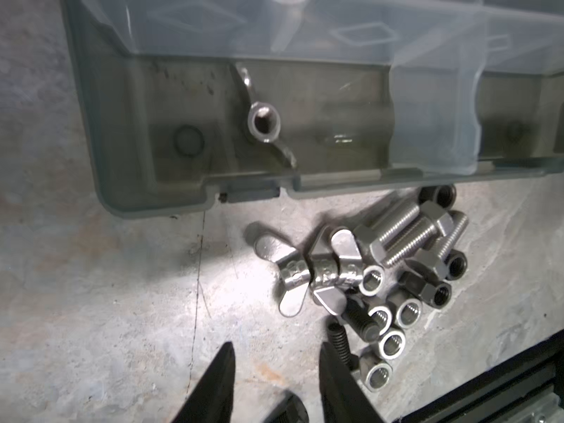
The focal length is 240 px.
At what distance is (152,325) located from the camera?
0.138 meters

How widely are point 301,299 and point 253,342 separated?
0.144 feet

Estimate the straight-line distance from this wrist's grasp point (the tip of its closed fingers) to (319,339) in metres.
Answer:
0.093

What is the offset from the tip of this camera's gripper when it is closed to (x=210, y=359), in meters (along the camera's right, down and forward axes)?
(-0.044, 0.037, 0.059)

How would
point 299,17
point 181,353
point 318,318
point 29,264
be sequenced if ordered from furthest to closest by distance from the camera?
point 318,318, point 181,353, point 29,264, point 299,17

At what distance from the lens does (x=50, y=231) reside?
117 mm

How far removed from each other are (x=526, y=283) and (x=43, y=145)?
37.5cm

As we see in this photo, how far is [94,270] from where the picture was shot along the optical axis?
0.411 feet

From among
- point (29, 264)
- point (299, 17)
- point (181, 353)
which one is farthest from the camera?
point (181, 353)

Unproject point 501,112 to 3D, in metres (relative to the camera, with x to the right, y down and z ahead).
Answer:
(0.164, -0.069, 0.183)

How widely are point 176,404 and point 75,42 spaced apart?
0.183 m

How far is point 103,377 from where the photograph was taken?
0.444 ft

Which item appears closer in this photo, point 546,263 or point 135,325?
point 135,325

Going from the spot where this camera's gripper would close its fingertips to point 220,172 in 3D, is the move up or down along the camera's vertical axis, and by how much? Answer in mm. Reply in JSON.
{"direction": "up", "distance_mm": 73}

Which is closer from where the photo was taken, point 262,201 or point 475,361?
point 262,201

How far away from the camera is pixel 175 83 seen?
11.9 centimetres

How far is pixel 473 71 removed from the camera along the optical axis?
0.102m

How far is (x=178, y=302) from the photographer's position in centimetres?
14.0

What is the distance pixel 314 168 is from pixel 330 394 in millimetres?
109

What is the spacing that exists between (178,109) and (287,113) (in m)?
0.058

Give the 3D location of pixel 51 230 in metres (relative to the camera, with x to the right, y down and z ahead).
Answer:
(-0.116, 0.009, 0.117)

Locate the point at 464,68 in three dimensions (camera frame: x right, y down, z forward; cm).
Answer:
(7.8, -5.7, 10.5)

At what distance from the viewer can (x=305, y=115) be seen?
5.52 inches

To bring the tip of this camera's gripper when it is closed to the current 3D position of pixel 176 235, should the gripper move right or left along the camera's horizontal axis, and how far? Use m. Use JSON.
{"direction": "left", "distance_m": 0.057}

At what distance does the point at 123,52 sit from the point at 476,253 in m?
0.273

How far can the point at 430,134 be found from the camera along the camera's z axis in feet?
0.412
